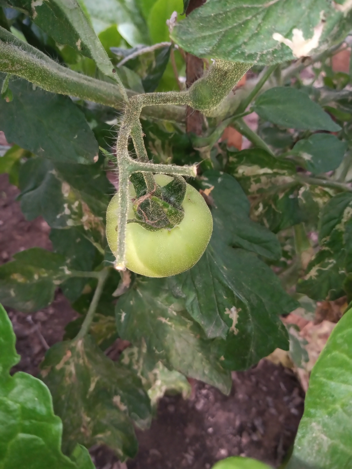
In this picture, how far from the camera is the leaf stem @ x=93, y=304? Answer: 0.310 metres
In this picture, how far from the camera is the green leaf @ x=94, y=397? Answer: 0.306 metres
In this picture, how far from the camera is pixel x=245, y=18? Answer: 0.155 metres
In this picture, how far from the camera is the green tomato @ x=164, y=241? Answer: 0.200 metres
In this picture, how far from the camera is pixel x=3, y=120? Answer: 0.233 metres
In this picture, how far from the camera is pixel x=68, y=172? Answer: 0.290 metres
